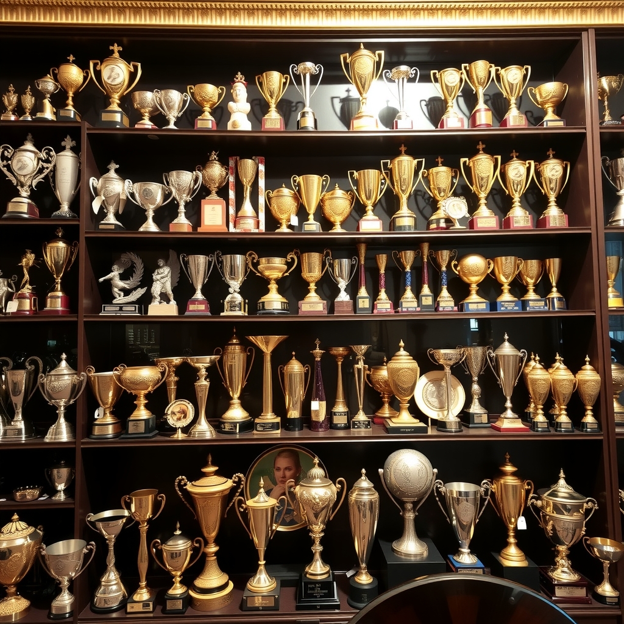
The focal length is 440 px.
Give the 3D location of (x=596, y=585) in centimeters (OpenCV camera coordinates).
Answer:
(126, 121, 194)

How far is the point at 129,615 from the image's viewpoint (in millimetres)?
1867

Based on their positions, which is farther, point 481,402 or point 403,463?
point 481,402

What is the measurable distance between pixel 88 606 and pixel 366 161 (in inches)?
98.9

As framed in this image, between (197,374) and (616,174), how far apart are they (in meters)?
2.33

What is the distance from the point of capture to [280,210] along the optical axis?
2184mm

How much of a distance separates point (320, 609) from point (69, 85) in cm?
271

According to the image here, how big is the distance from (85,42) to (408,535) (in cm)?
281

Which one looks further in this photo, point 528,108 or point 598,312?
point 528,108

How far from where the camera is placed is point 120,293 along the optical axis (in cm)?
216

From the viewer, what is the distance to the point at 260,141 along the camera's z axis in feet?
7.11

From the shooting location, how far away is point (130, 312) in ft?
6.73

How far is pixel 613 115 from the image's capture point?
241 cm

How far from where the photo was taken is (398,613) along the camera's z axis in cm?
56

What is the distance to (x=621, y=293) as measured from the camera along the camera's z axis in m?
2.30

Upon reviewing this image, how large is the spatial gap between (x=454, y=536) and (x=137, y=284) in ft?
6.78

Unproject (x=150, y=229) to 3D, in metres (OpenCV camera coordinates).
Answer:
(-0.78, -0.40, 2.12)

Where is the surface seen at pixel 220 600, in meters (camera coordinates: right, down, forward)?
(-0.40, 1.25, 1.90)

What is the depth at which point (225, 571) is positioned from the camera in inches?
86.1

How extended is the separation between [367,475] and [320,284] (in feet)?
3.37
